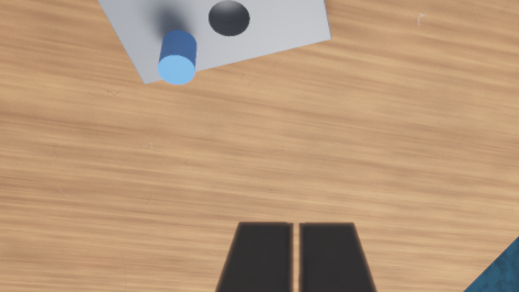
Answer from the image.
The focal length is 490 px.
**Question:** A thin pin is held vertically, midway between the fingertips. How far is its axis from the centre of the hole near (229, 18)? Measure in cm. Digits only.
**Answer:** 3

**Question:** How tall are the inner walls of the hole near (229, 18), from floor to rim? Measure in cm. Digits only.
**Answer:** 1

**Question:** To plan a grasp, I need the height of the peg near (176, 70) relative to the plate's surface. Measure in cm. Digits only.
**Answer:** 2

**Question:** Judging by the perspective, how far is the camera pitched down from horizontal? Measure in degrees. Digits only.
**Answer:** 45

